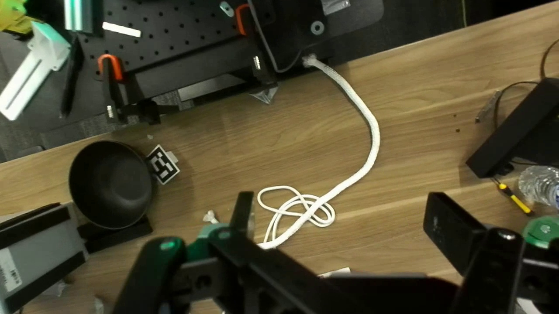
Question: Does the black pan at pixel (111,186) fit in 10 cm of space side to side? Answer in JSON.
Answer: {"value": false}

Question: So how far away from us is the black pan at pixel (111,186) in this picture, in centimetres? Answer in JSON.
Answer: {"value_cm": 66.6}

